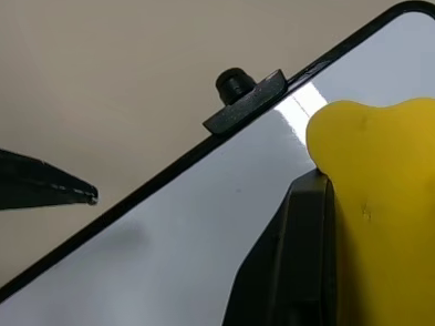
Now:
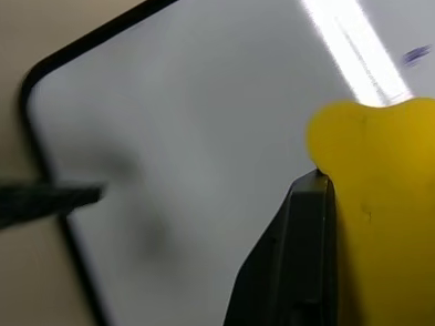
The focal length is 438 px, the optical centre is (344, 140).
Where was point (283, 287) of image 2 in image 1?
on the gripper
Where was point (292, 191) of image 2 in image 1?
on the gripper
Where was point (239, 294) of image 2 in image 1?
on the gripper
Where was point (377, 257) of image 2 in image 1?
moved
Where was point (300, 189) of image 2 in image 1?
on the gripper
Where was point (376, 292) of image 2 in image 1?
moved
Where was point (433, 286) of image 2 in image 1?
moved
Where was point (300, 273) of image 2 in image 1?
on the gripper
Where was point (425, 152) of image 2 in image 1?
moved
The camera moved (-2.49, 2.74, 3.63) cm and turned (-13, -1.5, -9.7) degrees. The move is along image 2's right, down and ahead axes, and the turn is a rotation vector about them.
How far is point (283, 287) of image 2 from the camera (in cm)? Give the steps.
Match in image 1: it moves with the camera, so can't triangulate
Estimated depth ≈ 6.4 cm
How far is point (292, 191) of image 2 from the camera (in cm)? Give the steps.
Match in image 1: it moves with the camera, so can't triangulate
Estimated depth ≈ 8.8 cm
